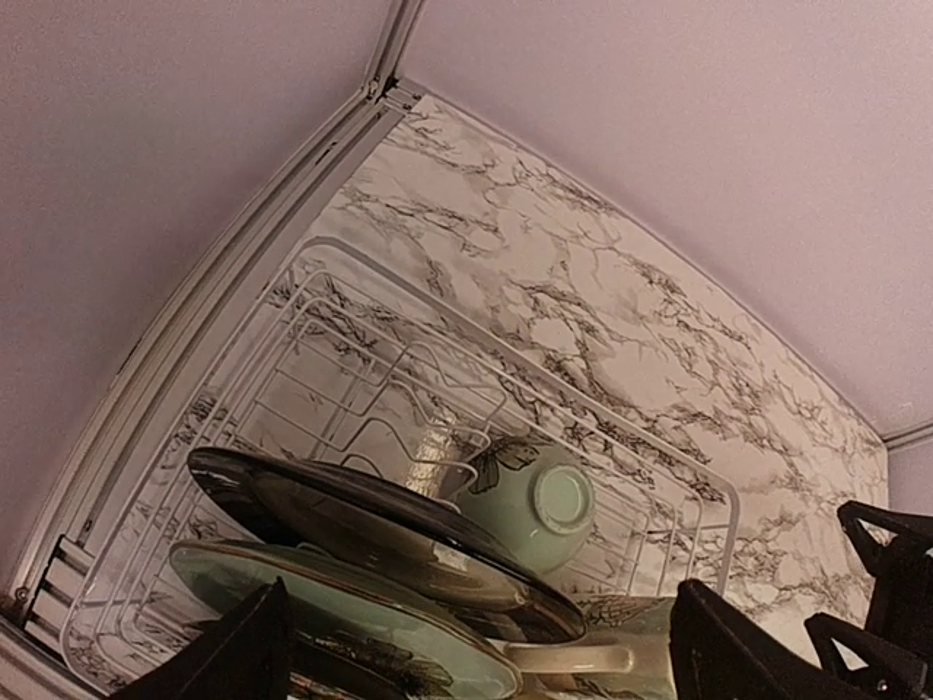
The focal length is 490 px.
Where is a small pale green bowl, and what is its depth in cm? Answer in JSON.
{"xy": [532, 499], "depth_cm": 33.5}
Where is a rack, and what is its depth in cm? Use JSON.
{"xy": [352, 368], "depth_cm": 40.2}
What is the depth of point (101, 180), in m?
0.216
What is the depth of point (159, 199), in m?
0.294
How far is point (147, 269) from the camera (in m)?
0.327
